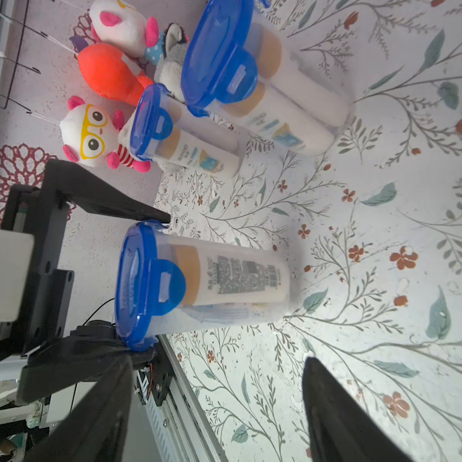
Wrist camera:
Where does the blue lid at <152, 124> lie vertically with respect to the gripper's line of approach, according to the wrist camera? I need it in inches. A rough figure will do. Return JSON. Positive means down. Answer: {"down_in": -2}
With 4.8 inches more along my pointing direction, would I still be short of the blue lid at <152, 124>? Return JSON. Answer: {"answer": true}
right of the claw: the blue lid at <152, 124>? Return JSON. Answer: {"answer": false}
